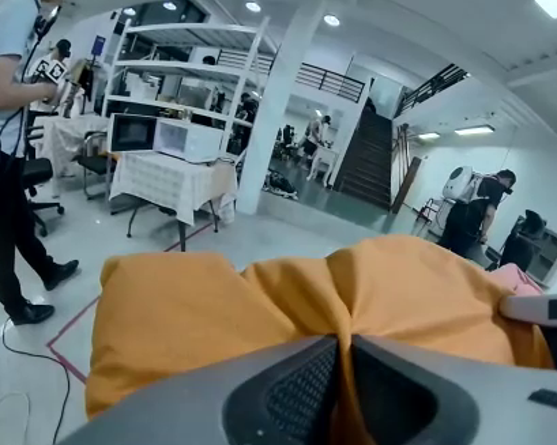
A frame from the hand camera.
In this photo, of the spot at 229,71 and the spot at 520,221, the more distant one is the spot at 229,71.
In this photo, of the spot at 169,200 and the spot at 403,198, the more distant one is the spot at 403,198.
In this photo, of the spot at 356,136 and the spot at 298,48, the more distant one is the spot at 356,136.
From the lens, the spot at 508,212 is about 6 ft away.
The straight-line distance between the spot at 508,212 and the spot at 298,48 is 12 ft.
